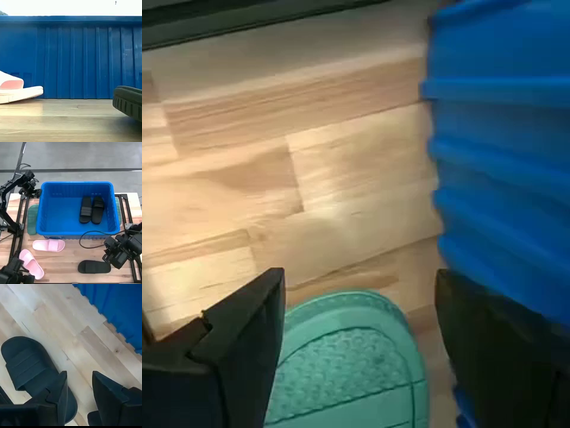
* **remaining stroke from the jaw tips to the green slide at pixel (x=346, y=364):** 4 cm
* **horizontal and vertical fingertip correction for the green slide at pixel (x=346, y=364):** 0 cm left, then 6 cm down
